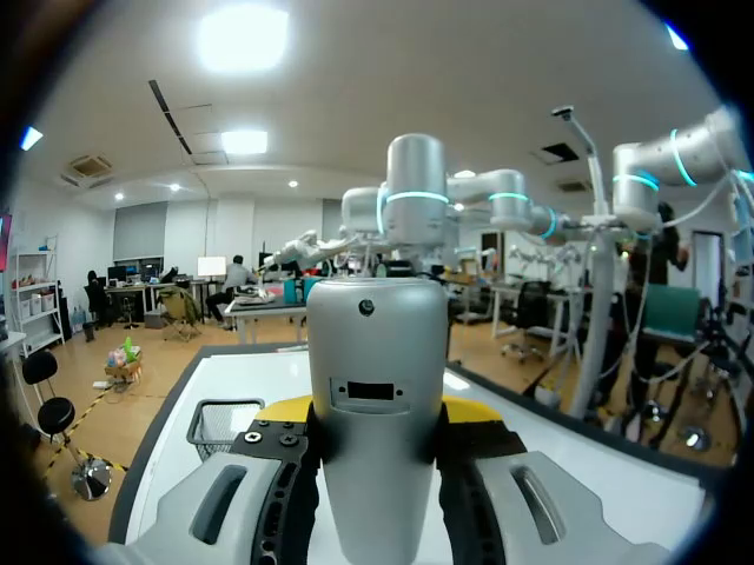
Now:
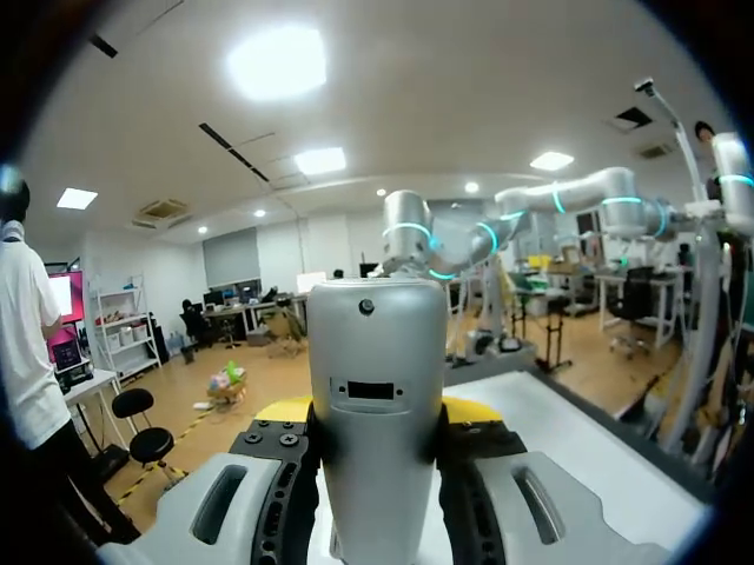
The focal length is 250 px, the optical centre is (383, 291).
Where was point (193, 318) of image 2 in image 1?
[96, 292]
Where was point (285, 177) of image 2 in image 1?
[208, 152]
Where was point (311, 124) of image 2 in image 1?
[247, 103]
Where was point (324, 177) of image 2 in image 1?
[244, 159]
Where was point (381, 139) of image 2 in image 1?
[306, 131]
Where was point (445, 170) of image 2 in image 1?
[360, 172]
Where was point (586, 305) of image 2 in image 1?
[479, 314]
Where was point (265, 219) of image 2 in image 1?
[179, 194]
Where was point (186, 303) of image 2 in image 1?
[92, 274]
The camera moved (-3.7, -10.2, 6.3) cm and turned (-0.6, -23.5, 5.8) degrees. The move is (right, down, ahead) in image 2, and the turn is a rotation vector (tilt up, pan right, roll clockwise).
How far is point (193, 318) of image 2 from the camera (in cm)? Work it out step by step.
Match in image 1: (96, 292)
Lens distortion: too large to triangulate
Estimated depth ≈ 414.7 cm
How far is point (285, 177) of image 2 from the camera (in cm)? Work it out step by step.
Match in image 1: (208, 152)
Lens distortion: too large to triangulate
Estimated depth ≈ 312.3 cm
